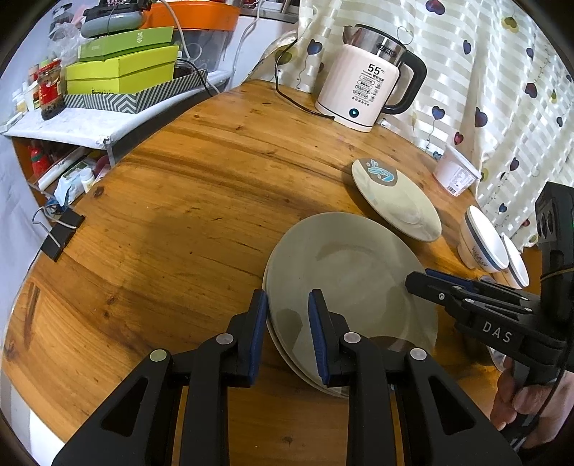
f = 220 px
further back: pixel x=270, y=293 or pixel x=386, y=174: pixel x=386, y=174
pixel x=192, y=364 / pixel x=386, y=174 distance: 325 millimeters
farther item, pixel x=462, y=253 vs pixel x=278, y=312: pixel x=462, y=253
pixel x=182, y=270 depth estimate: 143 millimeters
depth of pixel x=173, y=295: 130 millimeters
